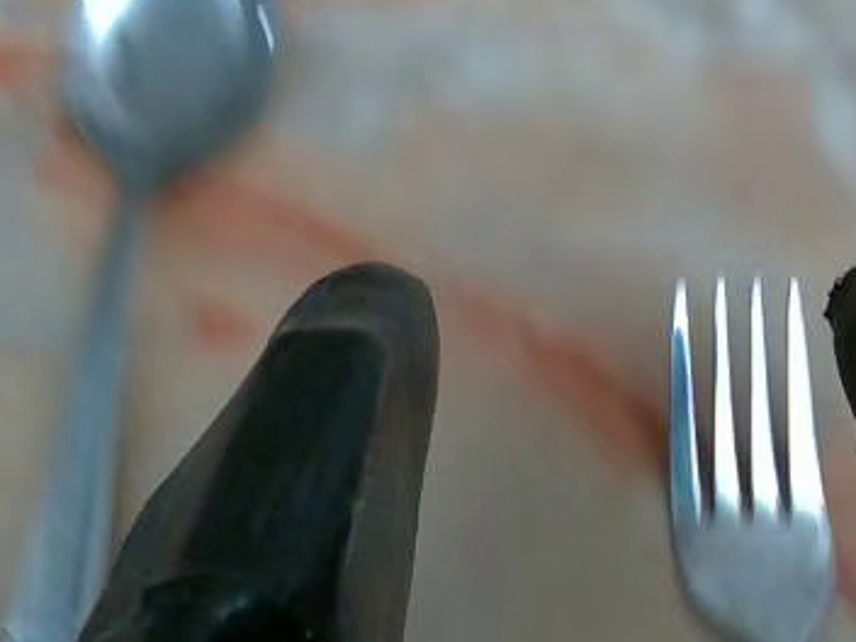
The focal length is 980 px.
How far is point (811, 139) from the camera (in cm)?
18.6
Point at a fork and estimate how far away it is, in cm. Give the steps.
Location: (757, 570)
Opposite edges: (683, 582), (834, 569)
Span in pixels = √((834 − 683)² + (582 − 569)²) = 152 px
Real span ≈ 2.0 cm
Distance = focal length × real span ÷ span in pixels = 980 × 2.0 ÷ 152 = 12.9 cm
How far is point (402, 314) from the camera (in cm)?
8.4
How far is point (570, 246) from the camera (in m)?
0.165
